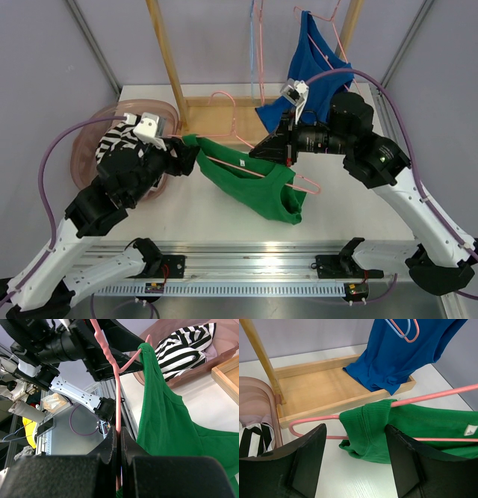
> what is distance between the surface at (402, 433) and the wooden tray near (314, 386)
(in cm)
54.1
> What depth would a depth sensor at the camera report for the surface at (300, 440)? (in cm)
10.0
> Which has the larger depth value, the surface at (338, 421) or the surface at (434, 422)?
surface at (338, 421)
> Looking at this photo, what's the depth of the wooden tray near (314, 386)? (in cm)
59.6
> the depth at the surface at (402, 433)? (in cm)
11.6
